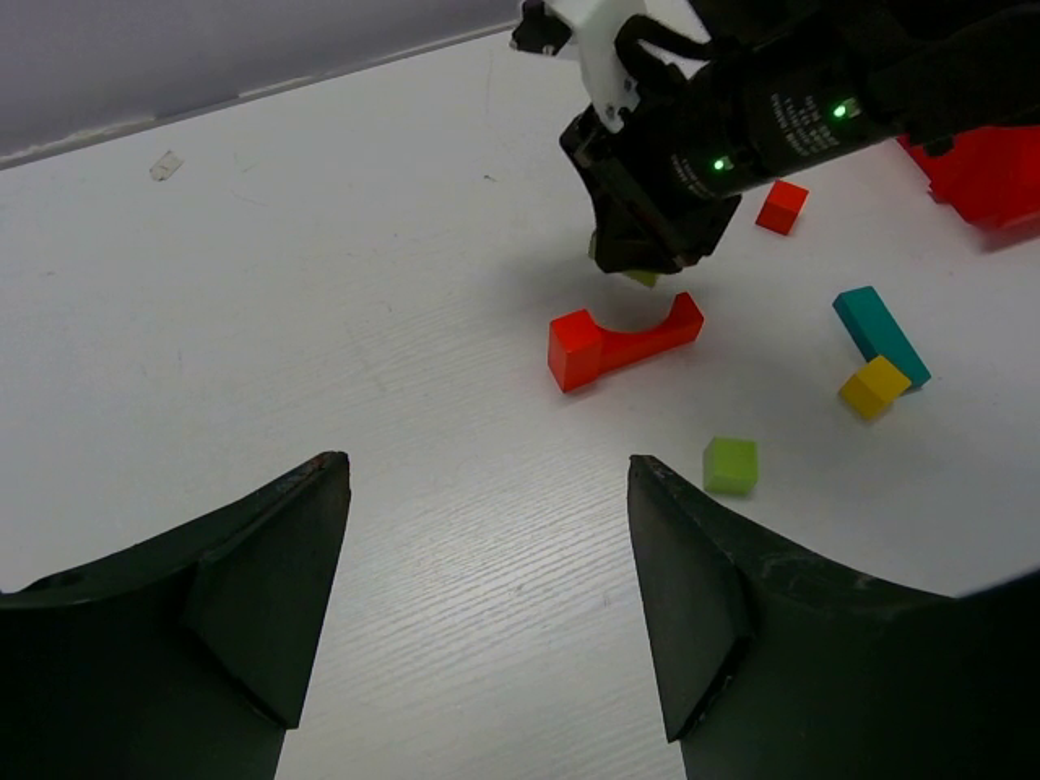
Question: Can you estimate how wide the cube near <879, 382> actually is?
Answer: The cube near <879, 382> is approximately 3.4 cm in width.

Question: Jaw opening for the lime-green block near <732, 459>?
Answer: From the image, the width of the lime-green block near <732, 459> is estimated at 3.0 cm.

